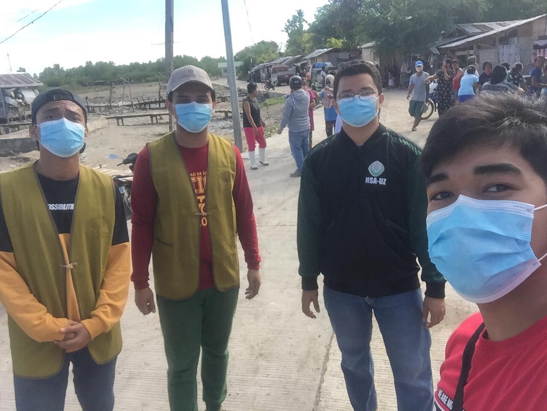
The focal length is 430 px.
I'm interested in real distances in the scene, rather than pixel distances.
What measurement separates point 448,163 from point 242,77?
7026 centimetres

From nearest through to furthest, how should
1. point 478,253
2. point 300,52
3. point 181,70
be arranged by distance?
point 478,253 → point 181,70 → point 300,52

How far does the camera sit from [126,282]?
2143 mm

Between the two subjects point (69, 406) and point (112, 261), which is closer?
point (112, 261)

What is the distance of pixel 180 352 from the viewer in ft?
7.30

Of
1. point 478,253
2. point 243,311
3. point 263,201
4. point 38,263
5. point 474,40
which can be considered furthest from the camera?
point 474,40

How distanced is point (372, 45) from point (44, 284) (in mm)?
35373

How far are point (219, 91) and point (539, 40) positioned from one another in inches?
1332

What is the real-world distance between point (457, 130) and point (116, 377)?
9.23 ft

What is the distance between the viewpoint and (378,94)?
2361 millimetres

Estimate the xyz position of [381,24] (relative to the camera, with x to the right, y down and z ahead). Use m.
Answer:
(7.71, -12.85, 30.69)

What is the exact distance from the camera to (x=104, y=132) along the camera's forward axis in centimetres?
2177

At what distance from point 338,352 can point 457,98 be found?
33.1 ft

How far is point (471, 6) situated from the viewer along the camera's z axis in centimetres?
3281

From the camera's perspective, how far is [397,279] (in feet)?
6.70

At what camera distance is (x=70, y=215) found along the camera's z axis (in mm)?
1948

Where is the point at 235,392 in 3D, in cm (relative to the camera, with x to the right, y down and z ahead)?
(-24, 120, 278)

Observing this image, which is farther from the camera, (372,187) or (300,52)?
(300,52)

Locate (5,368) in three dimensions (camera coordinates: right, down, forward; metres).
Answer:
(-1.93, 1.18, 3.11)

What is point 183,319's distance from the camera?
7.30 feet

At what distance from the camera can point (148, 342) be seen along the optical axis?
3.39m

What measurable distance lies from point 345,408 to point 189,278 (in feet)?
4.12

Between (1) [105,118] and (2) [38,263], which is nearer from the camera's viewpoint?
(2) [38,263]
